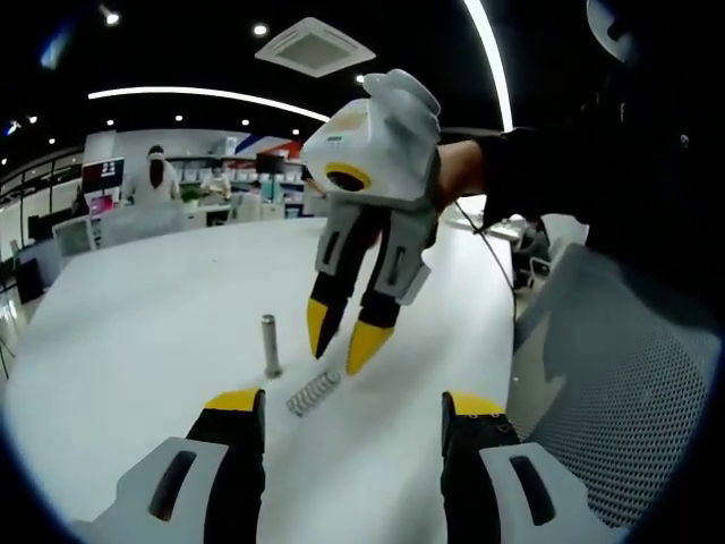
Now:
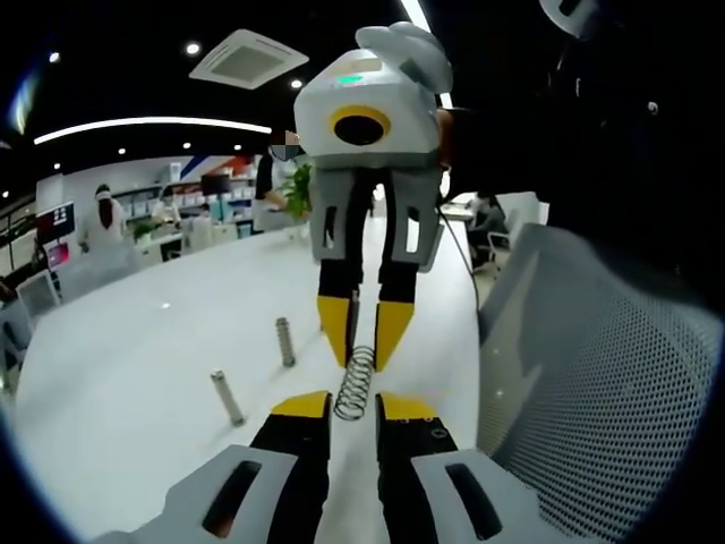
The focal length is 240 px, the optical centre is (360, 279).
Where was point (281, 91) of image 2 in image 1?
[345, 83]
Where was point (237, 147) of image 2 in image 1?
[295, 132]
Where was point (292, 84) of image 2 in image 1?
[357, 78]
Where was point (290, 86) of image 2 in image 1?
[355, 80]
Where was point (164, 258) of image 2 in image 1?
[208, 225]
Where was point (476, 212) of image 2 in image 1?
[522, 234]
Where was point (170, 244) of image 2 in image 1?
[217, 213]
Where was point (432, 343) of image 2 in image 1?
[470, 340]
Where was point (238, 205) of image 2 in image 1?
[289, 188]
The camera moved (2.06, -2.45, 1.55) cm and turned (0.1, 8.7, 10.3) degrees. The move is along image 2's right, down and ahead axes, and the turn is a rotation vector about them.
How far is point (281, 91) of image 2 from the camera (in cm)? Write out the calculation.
In image 1: (345, 83)
Lens distortion: too large to triangulate
Estimated depth ≈ 271.6 cm
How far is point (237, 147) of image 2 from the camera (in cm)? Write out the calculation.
In image 1: (295, 132)
Lens distortion: too large to triangulate
Estimated depth ≈ 417.2 cm
